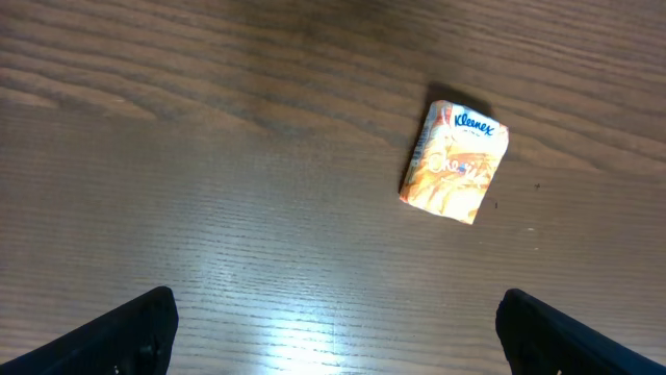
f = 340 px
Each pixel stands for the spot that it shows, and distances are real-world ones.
distance the point at [517, 42] to the point at [544, 170]: 10.2 centimeters
the point at [244, 358] observed depth: 25.5 centimeters
the point at [544, 170] z distance from camera: 26.9 centimeters
